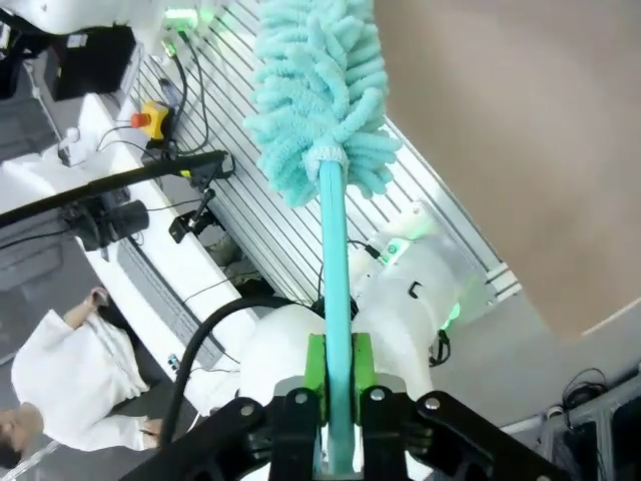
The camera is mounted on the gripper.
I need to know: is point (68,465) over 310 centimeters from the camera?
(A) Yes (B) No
B
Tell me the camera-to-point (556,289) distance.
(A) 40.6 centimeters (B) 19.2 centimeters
A
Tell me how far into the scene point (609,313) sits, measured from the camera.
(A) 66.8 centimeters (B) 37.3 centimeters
B
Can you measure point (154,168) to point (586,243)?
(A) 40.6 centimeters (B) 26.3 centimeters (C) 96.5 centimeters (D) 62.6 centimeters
D
